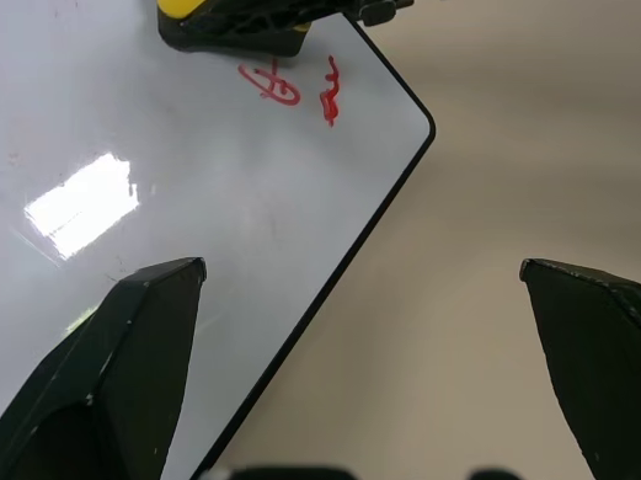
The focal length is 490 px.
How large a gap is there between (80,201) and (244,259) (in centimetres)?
6.3

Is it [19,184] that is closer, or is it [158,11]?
[19,184]

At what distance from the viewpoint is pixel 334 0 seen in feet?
0.614

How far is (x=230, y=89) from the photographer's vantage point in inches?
8.52

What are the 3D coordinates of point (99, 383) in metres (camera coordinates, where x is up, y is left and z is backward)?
(-0.018, 0.028, -0.060)

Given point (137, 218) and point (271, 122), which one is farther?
point (271, 122)

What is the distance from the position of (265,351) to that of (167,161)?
0.083m

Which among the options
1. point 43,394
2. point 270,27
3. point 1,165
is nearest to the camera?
point 43,394

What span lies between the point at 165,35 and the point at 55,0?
41mm

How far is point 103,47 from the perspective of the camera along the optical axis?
190mm

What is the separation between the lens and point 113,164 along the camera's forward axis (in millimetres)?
179

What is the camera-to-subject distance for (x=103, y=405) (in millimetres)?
61

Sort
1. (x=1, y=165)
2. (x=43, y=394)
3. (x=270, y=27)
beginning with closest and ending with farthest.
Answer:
1. (x=43, y=394)
2. (x=1, y=165)
3. (x=270, y=27)

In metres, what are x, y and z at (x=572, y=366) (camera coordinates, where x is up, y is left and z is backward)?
(-0.022, -0.044, -0.085)

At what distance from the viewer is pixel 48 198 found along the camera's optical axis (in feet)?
0.538

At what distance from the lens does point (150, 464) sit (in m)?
0.073

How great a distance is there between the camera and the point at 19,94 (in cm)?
16.8

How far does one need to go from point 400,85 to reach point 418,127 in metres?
0.028

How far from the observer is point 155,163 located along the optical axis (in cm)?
18.8

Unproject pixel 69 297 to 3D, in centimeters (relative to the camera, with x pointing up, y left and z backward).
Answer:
(-1.9, 8.2, -16.0)

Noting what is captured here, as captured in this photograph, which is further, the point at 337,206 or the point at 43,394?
the point at 337,206

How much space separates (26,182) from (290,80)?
5.01 inches

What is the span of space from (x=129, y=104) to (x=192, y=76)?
0.032m
